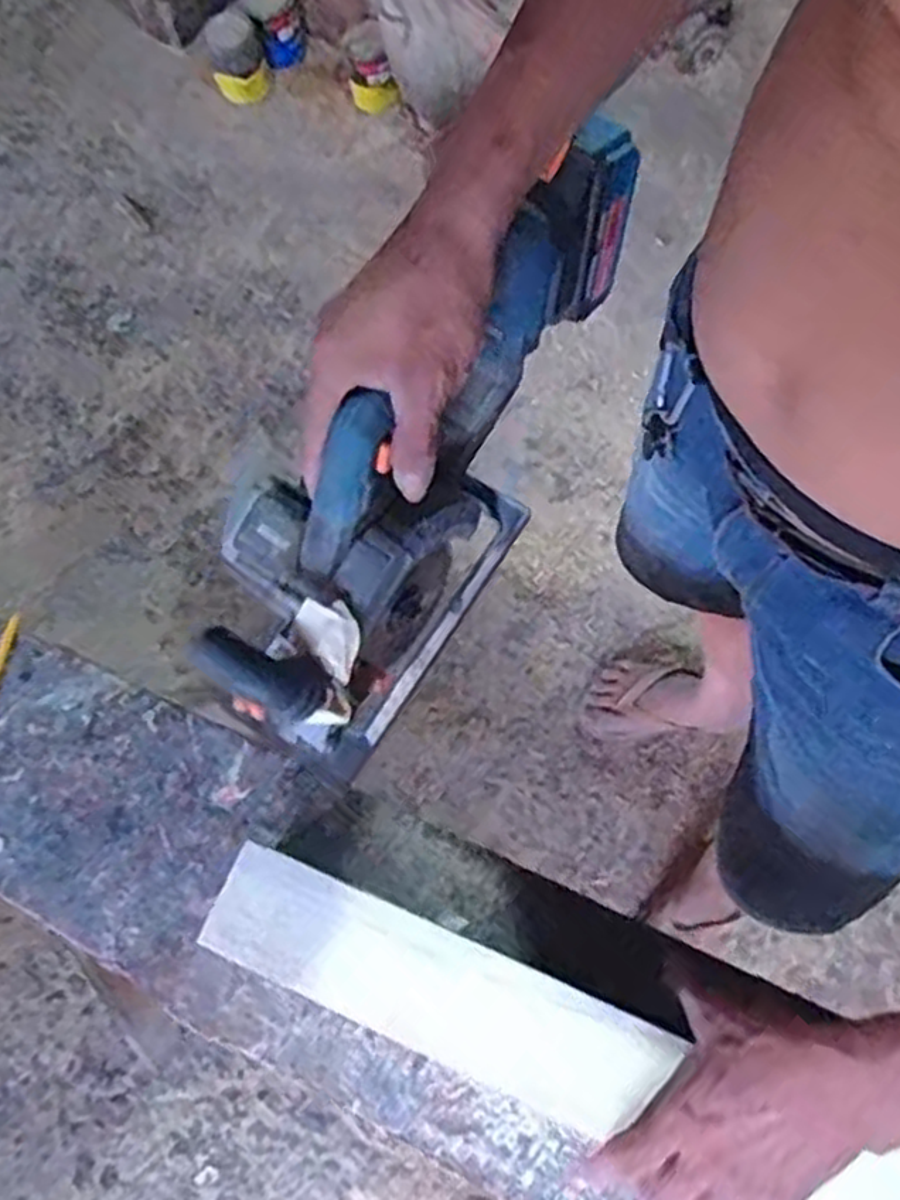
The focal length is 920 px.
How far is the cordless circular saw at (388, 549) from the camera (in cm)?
57.1
